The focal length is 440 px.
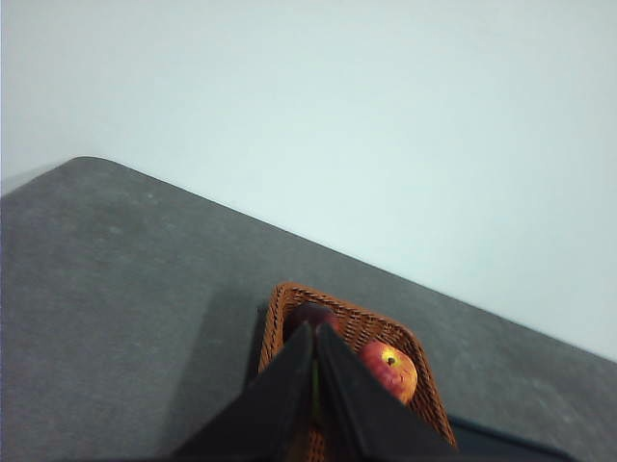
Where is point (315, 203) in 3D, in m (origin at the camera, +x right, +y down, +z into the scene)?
(0.000, -0.050, 0.778)

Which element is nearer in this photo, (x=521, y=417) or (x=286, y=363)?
(x=286, y=363)

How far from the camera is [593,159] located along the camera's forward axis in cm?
75.5

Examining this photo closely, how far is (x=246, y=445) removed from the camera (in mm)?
70

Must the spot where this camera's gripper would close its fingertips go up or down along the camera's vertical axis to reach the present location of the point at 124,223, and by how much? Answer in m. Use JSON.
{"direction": "up", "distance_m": 0.040}

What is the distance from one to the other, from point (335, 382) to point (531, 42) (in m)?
0.74

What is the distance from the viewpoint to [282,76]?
26.87 inches

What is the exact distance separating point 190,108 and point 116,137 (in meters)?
0.14

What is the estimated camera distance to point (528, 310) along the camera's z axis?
890 mm

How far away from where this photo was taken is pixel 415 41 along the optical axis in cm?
66.7

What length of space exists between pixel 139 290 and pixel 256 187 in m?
0.32

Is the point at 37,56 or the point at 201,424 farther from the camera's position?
the point at 37,56

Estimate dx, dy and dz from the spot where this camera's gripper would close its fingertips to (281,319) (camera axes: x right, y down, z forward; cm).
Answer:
(-3.8, 6.3, 33.9)

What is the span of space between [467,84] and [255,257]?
1.413 feet

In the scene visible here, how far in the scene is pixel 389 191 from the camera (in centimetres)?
77.1

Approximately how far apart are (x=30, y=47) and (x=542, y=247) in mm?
923

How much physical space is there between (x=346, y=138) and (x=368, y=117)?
4.8cm

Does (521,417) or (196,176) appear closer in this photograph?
(521,417)

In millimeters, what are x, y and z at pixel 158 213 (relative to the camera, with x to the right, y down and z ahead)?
(-239, -28, 667)

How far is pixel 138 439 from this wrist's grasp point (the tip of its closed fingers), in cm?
29.2

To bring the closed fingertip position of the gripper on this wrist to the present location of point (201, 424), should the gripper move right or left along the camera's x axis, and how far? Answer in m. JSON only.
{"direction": "left", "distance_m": 0.100}

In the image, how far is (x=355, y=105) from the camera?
2.313 feet

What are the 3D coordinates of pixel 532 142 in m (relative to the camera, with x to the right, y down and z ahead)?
(0.364, -0.149, 0.740)

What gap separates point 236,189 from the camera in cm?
76.4

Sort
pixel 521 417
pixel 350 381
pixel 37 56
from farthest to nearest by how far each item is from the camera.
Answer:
1. pixel 37 56
2. pixel 521 417
3. pixel 350 381

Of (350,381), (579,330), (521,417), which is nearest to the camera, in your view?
(350,381)

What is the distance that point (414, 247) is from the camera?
2.700ft
